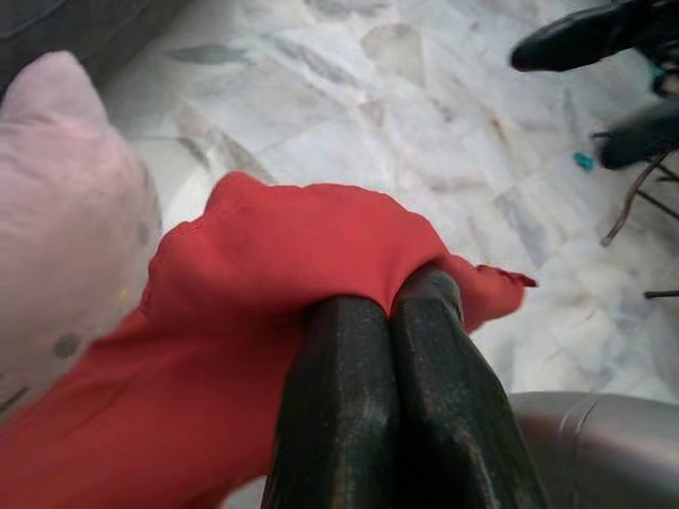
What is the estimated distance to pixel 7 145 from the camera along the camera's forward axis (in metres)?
0.510

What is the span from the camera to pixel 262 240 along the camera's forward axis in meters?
0.085

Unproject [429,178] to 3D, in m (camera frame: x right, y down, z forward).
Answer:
(0.252, -0.222, 1.246)

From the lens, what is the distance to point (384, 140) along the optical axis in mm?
1238

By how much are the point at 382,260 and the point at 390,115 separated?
1308mm

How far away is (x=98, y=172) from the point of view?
1.909 feet

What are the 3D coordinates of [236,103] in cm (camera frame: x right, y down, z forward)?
(-26.1, -37.5, 105.7)

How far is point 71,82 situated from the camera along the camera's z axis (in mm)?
559

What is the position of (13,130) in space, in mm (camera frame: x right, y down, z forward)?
(-397, -151, 517)

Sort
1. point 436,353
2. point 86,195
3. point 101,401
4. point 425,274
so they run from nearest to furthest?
1. point 436,353
2. point 425,274
3. point 101,401
4. point 86,195

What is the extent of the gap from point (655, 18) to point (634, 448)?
0.815 feet

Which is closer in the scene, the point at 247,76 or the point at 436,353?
the point at 436,353

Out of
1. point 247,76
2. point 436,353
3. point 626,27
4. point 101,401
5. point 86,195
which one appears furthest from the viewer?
point 247,76

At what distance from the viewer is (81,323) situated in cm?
59.1

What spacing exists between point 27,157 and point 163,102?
50.2cm

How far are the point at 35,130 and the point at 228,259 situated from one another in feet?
1.925

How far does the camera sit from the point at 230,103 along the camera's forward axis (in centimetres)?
104.8

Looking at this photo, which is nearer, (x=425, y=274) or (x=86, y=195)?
(x=425, y=274)

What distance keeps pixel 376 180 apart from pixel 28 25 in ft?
2.597

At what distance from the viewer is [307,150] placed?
1.089m

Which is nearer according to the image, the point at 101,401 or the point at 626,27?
the point at 101,401

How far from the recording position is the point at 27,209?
0.501m

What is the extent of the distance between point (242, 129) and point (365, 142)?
35.0 cm
